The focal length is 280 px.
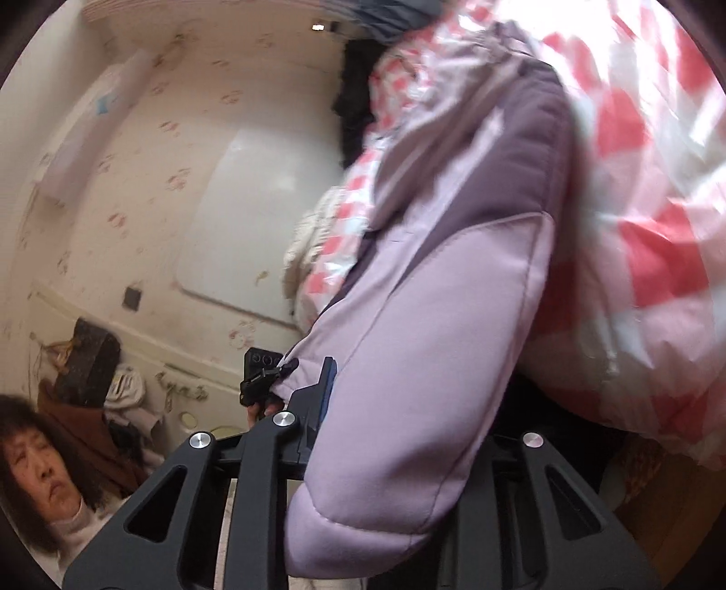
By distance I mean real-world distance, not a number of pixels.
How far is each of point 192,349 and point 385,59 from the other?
1350 millimetres

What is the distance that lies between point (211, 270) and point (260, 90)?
930 mm

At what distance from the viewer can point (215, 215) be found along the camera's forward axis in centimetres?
97.4

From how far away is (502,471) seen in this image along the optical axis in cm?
6.9

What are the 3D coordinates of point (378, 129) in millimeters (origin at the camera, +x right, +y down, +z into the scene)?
(60, -634, 904)

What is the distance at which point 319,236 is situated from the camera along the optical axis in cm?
79.5

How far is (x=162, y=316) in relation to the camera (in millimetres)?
914

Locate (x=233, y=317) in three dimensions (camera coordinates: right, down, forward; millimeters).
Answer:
(-487, 63, 991)

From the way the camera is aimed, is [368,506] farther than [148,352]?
No

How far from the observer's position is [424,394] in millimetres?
65

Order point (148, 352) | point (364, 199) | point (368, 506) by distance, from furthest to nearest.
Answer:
point (148, 352)
point (364, 199)
point (368, 506)

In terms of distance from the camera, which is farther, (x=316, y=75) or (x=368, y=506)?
(x=316, y=75)

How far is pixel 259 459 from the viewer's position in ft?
0.22

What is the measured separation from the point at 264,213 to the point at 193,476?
109.2 cm

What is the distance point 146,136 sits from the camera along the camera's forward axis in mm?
889

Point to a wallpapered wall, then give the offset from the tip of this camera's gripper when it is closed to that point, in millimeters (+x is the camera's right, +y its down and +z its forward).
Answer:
[159, 182], offset (-892, -557, 787)

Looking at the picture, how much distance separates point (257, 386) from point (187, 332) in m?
0.70

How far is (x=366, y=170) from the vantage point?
0.70 m
